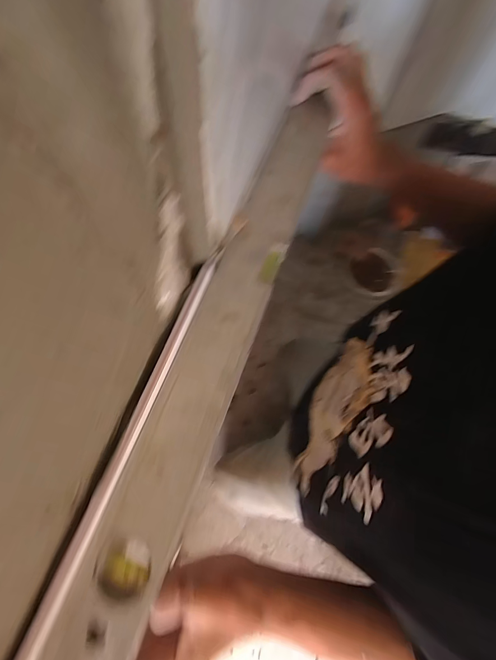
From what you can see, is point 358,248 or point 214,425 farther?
point 358,248

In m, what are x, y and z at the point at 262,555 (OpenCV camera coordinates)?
(0.035, 0.577, 0.825)

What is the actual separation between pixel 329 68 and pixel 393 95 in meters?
0.700

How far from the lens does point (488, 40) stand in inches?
30.34

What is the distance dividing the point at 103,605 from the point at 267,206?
31.3cm

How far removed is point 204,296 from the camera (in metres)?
0.258

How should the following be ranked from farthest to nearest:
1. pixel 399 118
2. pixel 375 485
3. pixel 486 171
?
pixel 486 171
pixel 399 118
pixel 375 485

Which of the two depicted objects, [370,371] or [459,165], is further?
[459,165]

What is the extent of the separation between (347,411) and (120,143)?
10.82 inches

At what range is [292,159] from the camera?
34.2cm

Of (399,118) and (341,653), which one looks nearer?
(341,653)

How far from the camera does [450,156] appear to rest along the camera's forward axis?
3.430ft

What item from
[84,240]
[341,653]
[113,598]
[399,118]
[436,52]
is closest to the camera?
[84,240]

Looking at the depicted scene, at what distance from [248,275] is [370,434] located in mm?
158

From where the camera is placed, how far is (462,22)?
28.64 inches

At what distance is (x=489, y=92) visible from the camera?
863mm

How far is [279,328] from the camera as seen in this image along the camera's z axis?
106.3 centimetres

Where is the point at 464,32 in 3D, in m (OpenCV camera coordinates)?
(0.460, -0.635, 0.749)

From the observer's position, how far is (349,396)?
0.324 m

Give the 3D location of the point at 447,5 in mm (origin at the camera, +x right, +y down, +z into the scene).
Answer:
(387, -630, 684)

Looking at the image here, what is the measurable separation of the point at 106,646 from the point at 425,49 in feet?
3.602

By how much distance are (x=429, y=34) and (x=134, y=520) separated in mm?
1020

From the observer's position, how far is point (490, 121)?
36.30 inches
